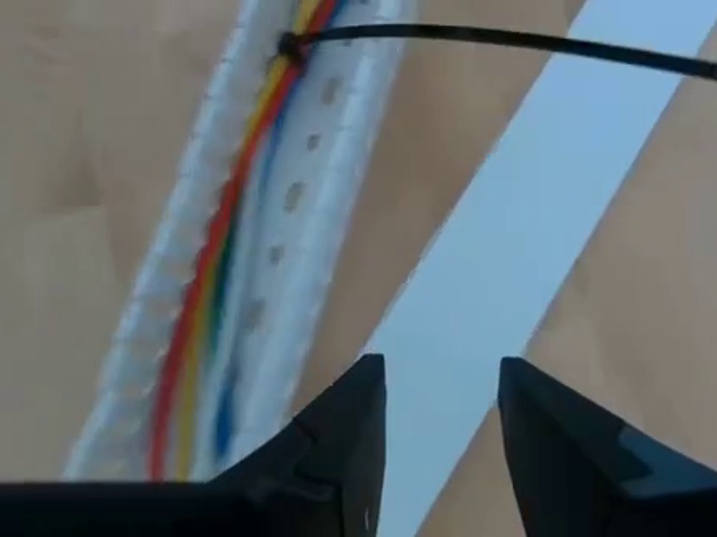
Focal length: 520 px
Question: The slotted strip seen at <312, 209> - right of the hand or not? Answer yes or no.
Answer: no

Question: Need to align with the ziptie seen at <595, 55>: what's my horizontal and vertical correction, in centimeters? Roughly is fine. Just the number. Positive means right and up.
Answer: [8, 7]

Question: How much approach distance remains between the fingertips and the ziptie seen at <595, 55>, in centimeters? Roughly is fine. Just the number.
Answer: 16

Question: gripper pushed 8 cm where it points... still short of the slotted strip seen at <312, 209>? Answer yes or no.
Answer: yes

